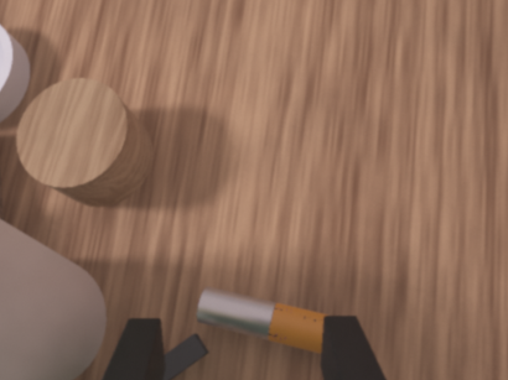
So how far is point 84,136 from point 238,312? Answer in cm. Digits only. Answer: 9.1
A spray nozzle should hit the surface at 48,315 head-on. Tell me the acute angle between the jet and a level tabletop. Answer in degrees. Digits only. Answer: 7
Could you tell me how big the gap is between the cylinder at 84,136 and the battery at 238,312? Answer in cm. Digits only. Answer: 5.5
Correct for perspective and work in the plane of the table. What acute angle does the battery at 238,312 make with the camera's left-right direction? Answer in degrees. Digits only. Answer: 13
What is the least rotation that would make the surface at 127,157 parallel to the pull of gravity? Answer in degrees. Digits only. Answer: 0
